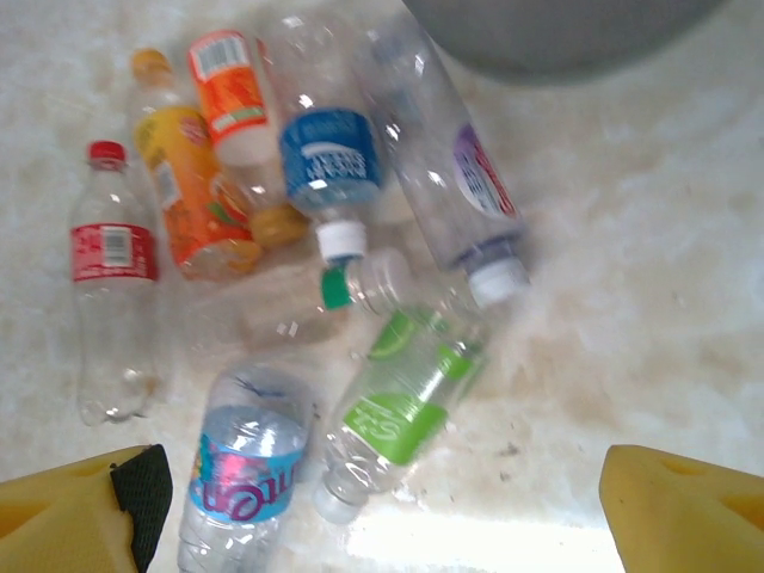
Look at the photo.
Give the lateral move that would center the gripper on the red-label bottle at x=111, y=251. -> 22.0 centimeters to the left
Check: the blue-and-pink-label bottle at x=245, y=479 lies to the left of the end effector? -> Yes
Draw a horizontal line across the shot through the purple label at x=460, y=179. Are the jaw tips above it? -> No
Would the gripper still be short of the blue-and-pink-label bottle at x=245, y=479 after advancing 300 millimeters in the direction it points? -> No
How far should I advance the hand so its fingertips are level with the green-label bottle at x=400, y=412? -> Around 13.1 centimeters
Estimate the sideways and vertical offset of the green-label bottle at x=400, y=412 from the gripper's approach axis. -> 1.0 centimeters to the right and 9.7 centimeters down
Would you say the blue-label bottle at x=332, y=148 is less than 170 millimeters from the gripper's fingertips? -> No
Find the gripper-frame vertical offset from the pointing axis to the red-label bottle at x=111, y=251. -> 6.3 centimeters down
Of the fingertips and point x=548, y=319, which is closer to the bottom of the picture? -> The fingertips
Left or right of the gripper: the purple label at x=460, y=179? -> Right
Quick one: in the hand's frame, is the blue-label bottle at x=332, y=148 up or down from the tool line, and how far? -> 2.7 centimeters up
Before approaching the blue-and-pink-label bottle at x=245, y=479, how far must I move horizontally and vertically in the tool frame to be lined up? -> 8.4 centimeters to the left and 15.7 centimeters down
